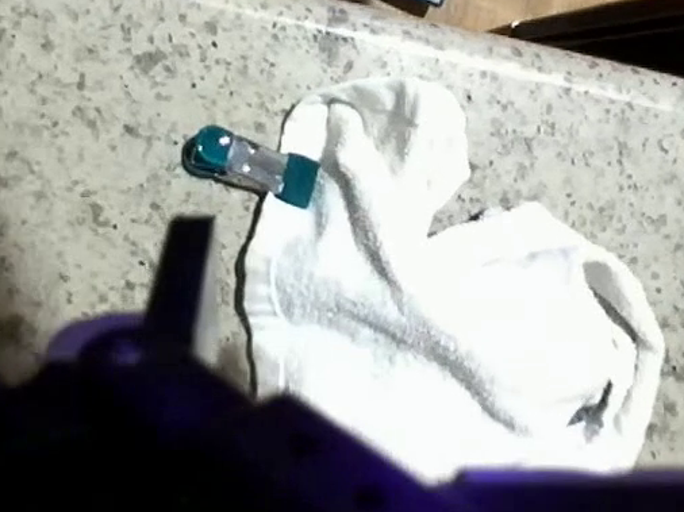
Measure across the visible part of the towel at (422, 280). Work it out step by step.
True size ≈ 17.4 cm
Edges: (255, 229), (662, 353)
Size in pixels = sqrt((662 - 255)^2 + (353 - 229)^2) = 425 px
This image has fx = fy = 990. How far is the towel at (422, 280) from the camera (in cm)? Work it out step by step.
Depth = focal length * true size / size in pixels = 990 * 17.4 / 425 = 40.5 cm
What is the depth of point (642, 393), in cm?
40.9
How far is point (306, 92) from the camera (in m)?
0.427
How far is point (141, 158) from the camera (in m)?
0.421
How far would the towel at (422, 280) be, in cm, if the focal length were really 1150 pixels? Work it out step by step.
Depth = focal length * true size / size in pixels = 1150 * 17.4 / 425 = 47.1 cm
